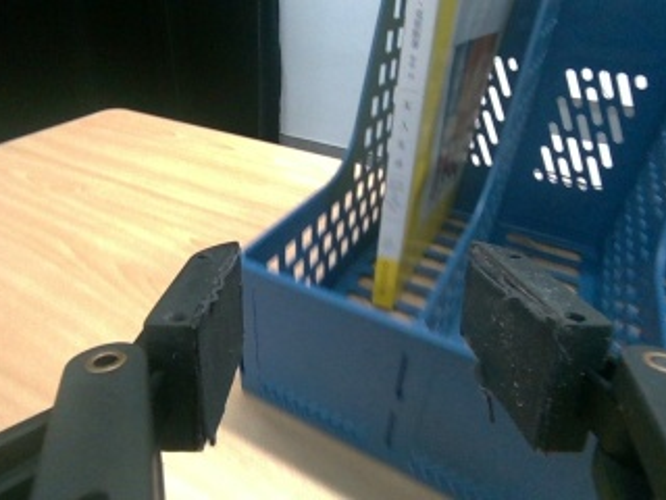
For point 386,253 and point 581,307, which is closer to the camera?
point 581,307

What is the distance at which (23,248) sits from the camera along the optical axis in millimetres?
342

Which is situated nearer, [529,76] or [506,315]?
[506,315]

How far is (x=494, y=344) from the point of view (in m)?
0.088

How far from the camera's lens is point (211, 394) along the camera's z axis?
7.4 centimetres

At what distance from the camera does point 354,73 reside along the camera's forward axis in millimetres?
1813

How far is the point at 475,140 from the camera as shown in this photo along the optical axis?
0.377 m

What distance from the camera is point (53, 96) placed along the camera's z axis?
1.302 meters

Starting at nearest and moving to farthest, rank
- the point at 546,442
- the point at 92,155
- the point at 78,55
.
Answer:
the point at 546,442, the point at 92,155, the point at 78,55

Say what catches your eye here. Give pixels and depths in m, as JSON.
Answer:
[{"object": "yellow book", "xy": [417, 157], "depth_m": 0.251}]

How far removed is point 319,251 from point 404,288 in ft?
0.255

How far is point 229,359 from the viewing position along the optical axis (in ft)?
0.281

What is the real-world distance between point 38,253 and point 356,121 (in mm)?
262

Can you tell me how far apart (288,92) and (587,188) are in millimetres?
1814

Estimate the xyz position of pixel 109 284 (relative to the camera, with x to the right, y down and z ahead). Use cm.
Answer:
(-15.8, 2.4, 31.2)

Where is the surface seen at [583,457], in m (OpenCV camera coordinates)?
(0.084, 0.069, 0.154)

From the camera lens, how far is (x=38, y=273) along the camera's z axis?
31.8cm
